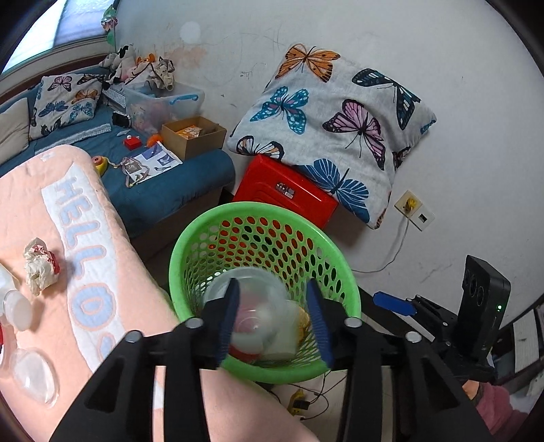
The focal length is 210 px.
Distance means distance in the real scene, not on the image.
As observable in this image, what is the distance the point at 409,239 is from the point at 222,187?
0.907 metres

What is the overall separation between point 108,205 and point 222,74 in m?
0.909

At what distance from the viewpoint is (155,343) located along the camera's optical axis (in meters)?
0.070

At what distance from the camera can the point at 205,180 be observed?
85.0cm

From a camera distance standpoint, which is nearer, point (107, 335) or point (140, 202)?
point (107, 335)

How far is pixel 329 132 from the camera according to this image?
0.530 meters

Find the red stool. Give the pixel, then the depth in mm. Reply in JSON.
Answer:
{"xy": [286, 187], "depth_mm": 566}

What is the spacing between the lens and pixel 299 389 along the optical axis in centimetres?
70.2

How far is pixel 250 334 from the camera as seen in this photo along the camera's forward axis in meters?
0.273

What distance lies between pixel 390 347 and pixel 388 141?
0.641m

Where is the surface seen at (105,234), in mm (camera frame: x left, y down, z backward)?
(213, 3, -208)

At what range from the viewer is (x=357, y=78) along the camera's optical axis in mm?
447

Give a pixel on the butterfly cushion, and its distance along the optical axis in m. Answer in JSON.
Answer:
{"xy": [333, 126], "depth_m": 0.517}

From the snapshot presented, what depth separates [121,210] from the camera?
58.4cm

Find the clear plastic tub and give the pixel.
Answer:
(253, 313)

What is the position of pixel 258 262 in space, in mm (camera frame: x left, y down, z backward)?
(26, 64, -431)

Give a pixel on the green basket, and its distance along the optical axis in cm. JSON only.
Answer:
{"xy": [190, 238], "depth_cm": 25.8}

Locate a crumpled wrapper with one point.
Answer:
(39, 269)

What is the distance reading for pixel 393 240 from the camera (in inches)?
31.37

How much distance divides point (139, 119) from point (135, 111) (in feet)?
0.217

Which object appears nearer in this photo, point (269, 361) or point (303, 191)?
point (269, 361)

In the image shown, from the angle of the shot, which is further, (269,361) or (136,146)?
(136,146)

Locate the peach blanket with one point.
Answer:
(51, 211)
